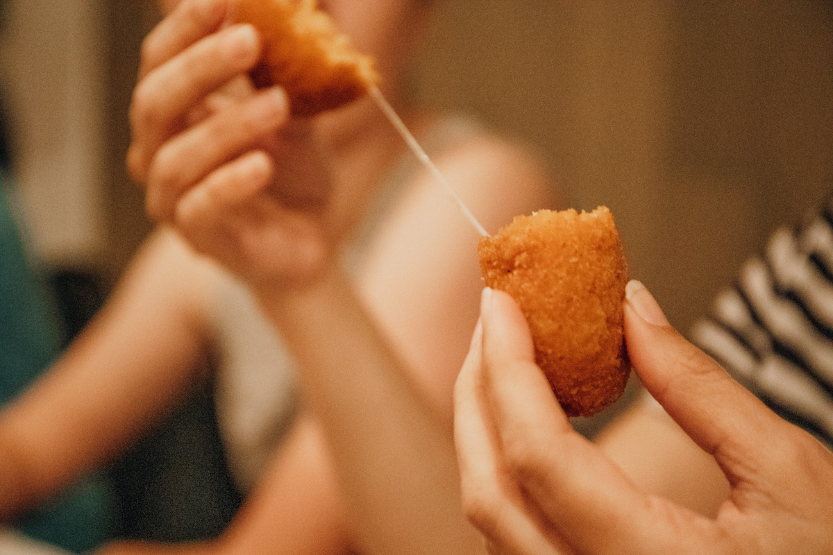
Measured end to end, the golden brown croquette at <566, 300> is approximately 4 centimetres.
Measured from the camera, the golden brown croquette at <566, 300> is 14 centimetres away.
